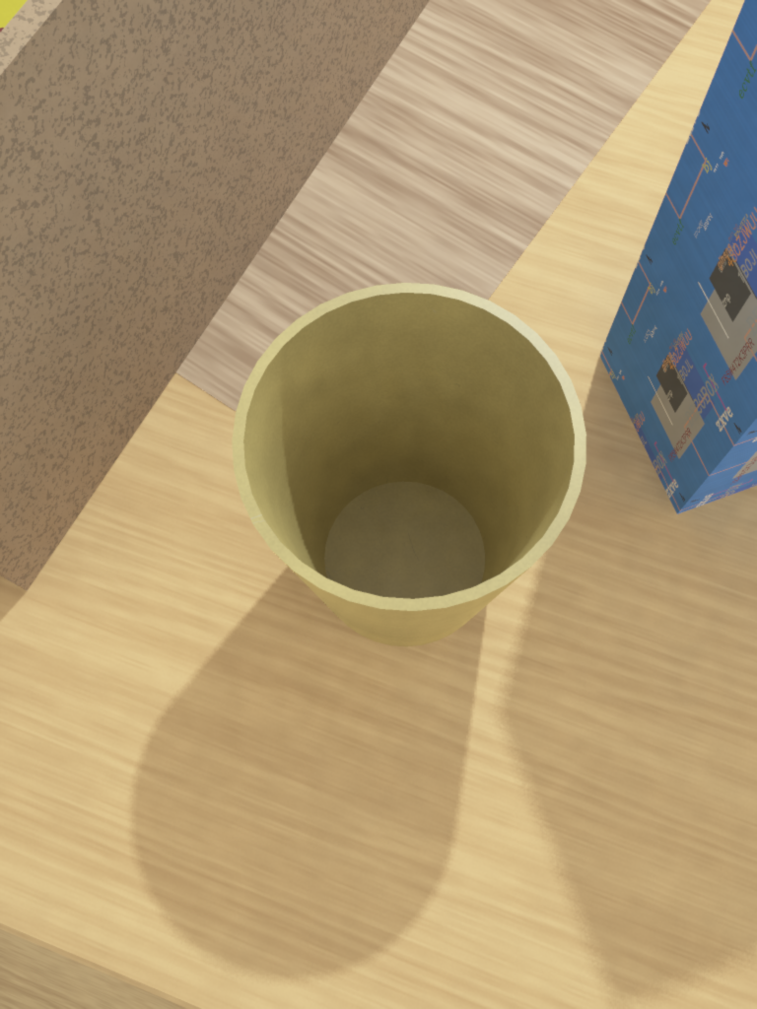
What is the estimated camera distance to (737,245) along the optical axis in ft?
0.886

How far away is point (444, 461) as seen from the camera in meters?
0.356

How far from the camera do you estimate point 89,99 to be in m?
0.266

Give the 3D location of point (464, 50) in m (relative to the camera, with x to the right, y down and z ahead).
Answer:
(0.038, -0.198, 0.445)

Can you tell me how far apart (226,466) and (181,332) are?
0.053 meters

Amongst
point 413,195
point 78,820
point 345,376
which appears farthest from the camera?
point 413,195

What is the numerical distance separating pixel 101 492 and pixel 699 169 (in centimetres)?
23.4

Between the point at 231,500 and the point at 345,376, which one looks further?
the point at 231,500

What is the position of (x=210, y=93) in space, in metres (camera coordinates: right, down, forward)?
(-0.053, -0.129, 0.321)

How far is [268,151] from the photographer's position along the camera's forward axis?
14.89 inches

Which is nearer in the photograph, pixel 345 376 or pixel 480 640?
pixel 345 376

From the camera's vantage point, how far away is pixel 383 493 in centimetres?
37.5

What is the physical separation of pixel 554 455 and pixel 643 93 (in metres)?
0.235

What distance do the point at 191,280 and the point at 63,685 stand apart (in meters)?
0.151

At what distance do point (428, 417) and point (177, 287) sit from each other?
0.344 feet

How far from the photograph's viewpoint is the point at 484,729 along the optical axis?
35.1 centimetres

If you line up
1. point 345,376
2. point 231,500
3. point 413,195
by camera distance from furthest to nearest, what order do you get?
point 413,195
point 231,500
point 345,376

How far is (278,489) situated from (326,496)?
2.15 inches

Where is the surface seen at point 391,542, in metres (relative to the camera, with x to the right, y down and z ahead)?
(0.005, 0.014, 0.369)

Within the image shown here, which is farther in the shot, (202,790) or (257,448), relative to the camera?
(202,790)

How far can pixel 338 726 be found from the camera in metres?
0.352

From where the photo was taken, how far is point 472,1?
1.489 feet

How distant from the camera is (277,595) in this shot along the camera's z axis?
14.46 inches
